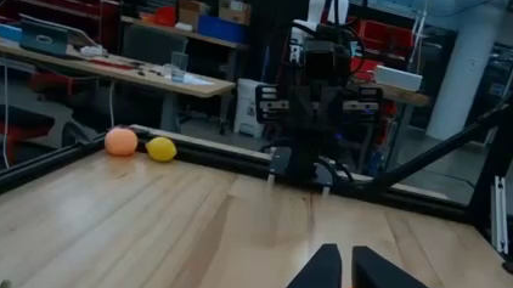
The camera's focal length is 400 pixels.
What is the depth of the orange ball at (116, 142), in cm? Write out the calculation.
Actual size ≈ 5.1 cm
Edge pixels: (105, 142), (136, 142)
Size in the image = 136 - 105 = 31 px
Distance from the camera = focal length × actual size / size in the image = 400 × 5.1 / 31 = 65.8 cm
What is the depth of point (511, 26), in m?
4.939
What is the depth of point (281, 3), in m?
4.427
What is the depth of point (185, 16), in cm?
425.3
